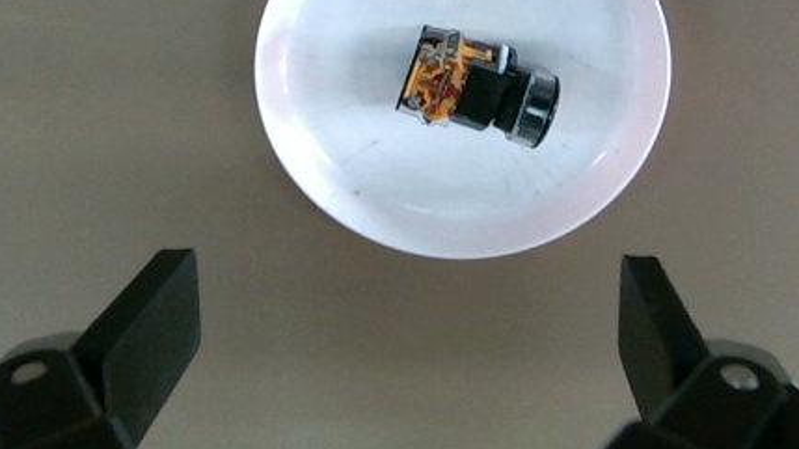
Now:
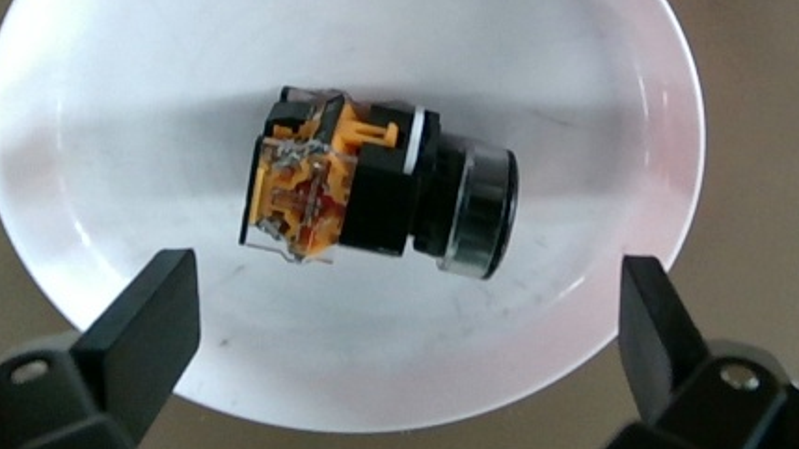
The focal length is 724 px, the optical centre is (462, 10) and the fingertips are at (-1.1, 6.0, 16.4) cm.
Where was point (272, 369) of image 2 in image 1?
[386, 211]
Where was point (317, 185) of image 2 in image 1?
[446, 77]
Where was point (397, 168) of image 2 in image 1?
[494, 70]
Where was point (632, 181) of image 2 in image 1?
[625, 106]
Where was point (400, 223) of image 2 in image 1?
[489, 107]
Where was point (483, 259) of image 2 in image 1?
[533, 135]
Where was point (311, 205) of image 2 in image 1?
[441, 89]
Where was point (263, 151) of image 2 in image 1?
[420, 52]
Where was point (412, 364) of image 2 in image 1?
[473, 220]
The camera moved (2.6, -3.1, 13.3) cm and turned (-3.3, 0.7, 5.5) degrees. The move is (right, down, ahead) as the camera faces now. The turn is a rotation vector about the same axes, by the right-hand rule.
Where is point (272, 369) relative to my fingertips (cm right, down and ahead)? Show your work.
Same point in image 1: (386, 211)
Lens distortion: small
With the camera's turn undone = (386, 211) rotated by (3.3, -0.7, -5.5) degrees = (396, 174)
Parallax in y = 174 − 369 = -195 px
Pixels from centre = 174 − 10 = 164 px
Depth = (focal length × move down − pixels from centre × move ahead) ÷ parallax = (724 × (-3.1) − 164 × 13.3) ÷ (-195) = (-2244.4 − 2181.2) ÷ (-195) = -4425.6 ÷ (-195) = 22.7 cm
Right of the camera ≈ -6.0 cm
Down from the camera ≈ 11.4 cm
Offset = (right, down, depth) − fingertips = (-6.0, 11.4, 22.7) − (-1.1, 6.0, 16.4) = (-4.9, 5.4, 6.3) cm
Is that point where the fingertips would close? no
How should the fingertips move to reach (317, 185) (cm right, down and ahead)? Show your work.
Same point in image 1: (446, 77)
Lens distortion: small
With the camera's turn undone = (446, 77) rotated by (3.3, -0.7, -5.5) degrees = (442, 37)
Parallax in y = 37 − 185 = -148 px
Pixels from centre = 37 − 10 = 27 px
Depth = (focal length × move down − pixels from centre × move ahead) ÷ parallax = (724 × (-3.1) − 27 × 13.3) ÷ (-148) = (-2244.4 − 359.1) ÷ (-148) = -2603.5 ÷ (-148) = 17.6 cm
Right of the camera = (x − centre x) × depth ÷ focal length = (317 − 462) × 17.6 ÷ 724 = -3.5 cm
Down from the camera = (y − centre y) × depth ÷ focal length = (185 − 10) × 17.6 ÷ 724 = 4.3 cm
Offset = (right, down, depth) − fingertips = (-3.5, 4.3, 17.6) − (-1.1, 6.0, 16.4) = (-2.4, -1.7, 1.2) cm
Is that point where the fingertips would close? maybe
